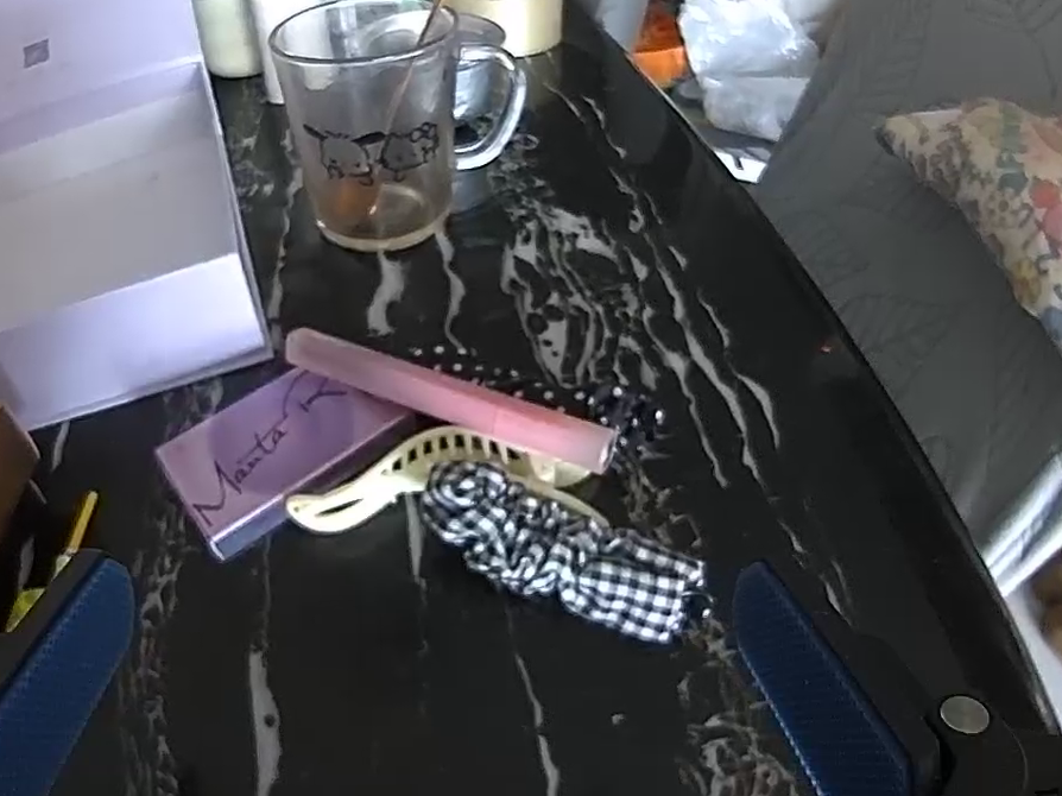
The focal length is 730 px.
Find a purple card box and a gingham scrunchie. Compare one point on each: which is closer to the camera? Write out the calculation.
Purple card box: pixel (235, 471), depth ≈ 25.7 cm
Gingham scrunchie: pixel (519, 539), depth ≈ 22.0 cm
Depths: 22.0 < 25.7
Closer to the camera: gingham scrunchie
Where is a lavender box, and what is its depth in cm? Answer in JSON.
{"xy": [50, 261], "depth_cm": 38.0}
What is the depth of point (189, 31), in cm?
42.6
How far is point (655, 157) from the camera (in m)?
0.418
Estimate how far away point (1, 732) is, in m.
0.065
